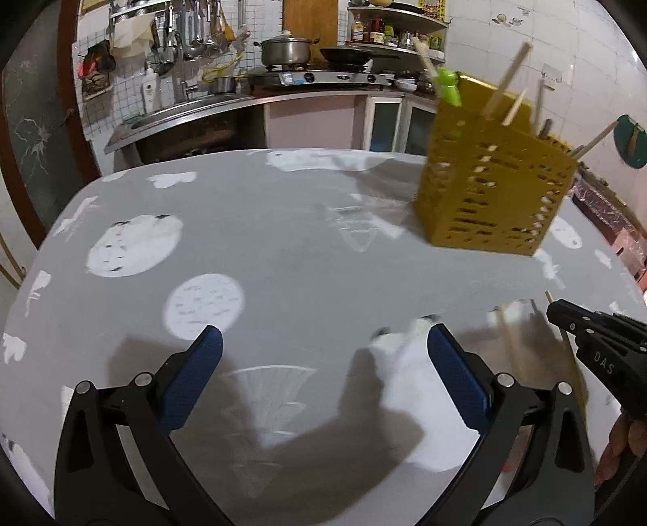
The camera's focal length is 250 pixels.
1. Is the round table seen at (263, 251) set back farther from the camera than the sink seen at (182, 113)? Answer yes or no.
No.
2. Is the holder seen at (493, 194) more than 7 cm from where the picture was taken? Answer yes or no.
Yes.
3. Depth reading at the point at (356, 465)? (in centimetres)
9.7 cm, roughly.
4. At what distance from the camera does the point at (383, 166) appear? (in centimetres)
Roughly 32.3 cm from the viewpoint.
